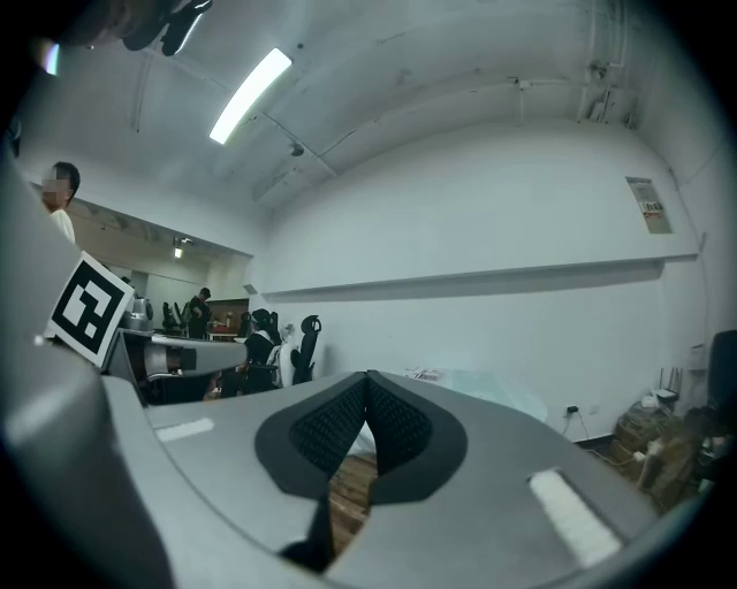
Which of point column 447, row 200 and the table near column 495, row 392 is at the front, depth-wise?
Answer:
the table near column 495, row 392
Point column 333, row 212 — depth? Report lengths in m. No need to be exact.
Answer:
approximately 2.0 metres
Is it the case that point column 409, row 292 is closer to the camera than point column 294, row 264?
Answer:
yes
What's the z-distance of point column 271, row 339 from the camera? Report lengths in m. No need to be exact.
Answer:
approximately 1.5 metres
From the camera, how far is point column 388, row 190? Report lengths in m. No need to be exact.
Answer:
approximately 1.6 metres
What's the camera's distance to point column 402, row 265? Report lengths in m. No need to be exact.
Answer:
approximately 1.4 metres
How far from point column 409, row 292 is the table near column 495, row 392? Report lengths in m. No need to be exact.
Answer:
approximately 1.0 metres
